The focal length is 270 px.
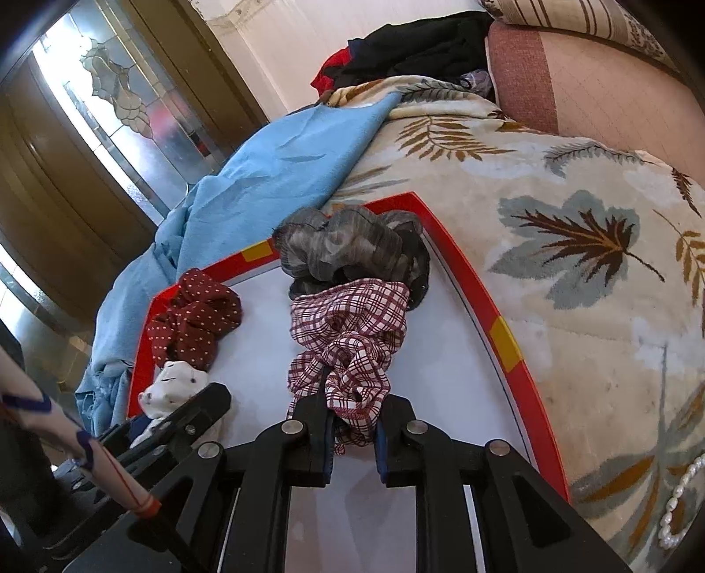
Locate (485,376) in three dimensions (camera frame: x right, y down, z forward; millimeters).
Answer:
(73, 38, 126)

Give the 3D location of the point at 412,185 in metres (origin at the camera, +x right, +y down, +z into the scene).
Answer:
(0.065, -0.120, 0.249)

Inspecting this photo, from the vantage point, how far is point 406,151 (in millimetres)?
294

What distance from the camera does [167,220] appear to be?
0.424 meters

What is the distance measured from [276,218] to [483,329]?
23.7cm

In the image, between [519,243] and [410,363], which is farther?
[519,243]

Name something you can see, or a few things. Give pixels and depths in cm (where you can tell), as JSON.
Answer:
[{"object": "red-and-white plaid scrunchie", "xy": [347, 326], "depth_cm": 11.7}, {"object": "pearl strand", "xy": [671, 505]}, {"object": "leaf-print blanket", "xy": [573, 246], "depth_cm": 14.6}]

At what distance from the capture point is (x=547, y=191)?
183 millimetres

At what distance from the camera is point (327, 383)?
9.8 centimetres

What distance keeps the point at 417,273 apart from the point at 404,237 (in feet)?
0.073

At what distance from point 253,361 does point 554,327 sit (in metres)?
0.195

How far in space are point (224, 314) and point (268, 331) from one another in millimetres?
38

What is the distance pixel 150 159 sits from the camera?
61.2 cm

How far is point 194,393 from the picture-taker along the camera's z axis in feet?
0.439

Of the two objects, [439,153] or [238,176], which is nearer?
[439,153]

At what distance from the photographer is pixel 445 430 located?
4.65 inches

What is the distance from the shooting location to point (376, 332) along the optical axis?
0.372ft

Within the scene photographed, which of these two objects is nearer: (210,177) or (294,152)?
(294,152)
